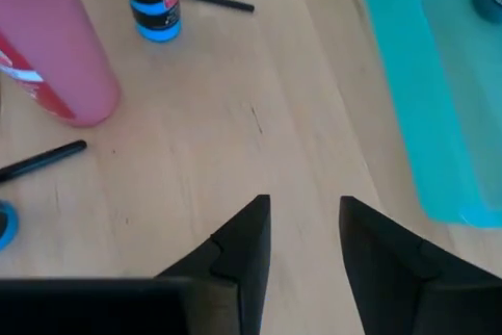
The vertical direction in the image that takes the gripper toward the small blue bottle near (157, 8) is up.
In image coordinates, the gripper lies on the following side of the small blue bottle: right.
